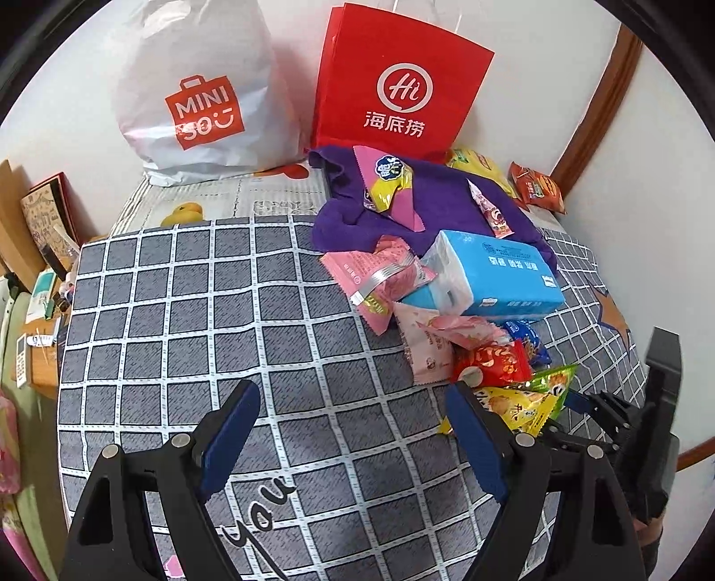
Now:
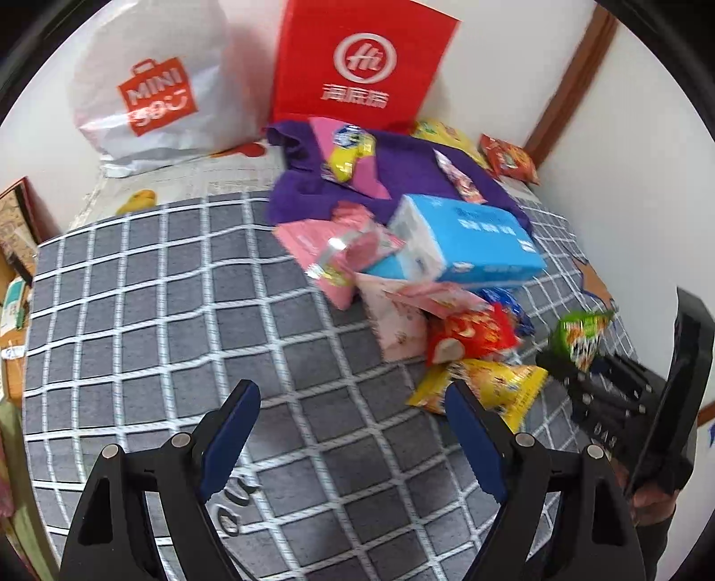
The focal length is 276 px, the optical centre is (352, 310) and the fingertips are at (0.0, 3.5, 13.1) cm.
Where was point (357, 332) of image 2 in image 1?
[391, 356]
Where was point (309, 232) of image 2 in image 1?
[354, 262]
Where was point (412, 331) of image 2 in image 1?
[440, 359]
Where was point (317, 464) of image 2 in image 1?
[349, 470]
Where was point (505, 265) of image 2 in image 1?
[527, 300]
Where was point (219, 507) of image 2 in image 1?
[255, 504]
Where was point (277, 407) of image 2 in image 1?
[317, 418]
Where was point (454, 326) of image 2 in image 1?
[478, 356]
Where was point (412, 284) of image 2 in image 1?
[442, 316]
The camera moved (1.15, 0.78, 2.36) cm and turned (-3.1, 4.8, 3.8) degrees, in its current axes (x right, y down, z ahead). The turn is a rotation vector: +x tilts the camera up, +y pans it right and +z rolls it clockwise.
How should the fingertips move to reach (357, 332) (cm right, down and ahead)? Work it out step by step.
Match in image 1: (391, 356)
Lens distortion: small
Without the rotation = (391, 356) rotated by (3.1, -4.8, -3.8) degrees = (370, 339)
Parallax in x = 370 - 357 = 13 px
Pixels from centre = 370 - 352 = 18 px
Depth = (focal length · move right - pixels from centre · move ahead) / parallax = (276 · 1.15 - 18 · 2.36) / 13 = (317.4 - 42.48) / 13 = 274.92 / 13 = 21.1 cm
Right of the camera = (x - centre x) · depth / focal length = (357 - 352) · 21.1 / 276 = 0.4 cm
Down from the camera = (y - centre y) · depth / focal length = (332 - 310) · 21.1 / 276 = 1.7 cm
Offset = (right, down, depth) - fingertips = (0.4, 1.7, 21.1) - (0.0, 3.5, 13.1) = (0.4, -1.8, 8.0) cm
Between the fingers? no
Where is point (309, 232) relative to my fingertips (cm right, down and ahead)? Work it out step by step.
Match in image 1: (354, 262)
Lens distortion: small
Without the rotation = (354, 262) rotated by (3.1, -4.8, -3.8) degrees = (327, 247)
Parallax in x = 327 - 309 = 18 px
Pixels from centre = 327 - 352 = -25 px
Depth = (focal length · move right - pixels from centre · move ahead) / parallax = (276 · 1.15 - (-25) · 2.36) / 18 = (317.4 - (-59)) / 18 = 376.4 / 18 = 20.9 cm
Right of the camera ≈ -3.4 cm
Down from the camera ≈ -6.2 cm
Offset = (right, down, depth) - fingertips = (-3.4, -6.2, 20.9) - (0.0, 3.5, 13.1) = (-3.4, -9.7, 7.8) cm
Between the fingers? no
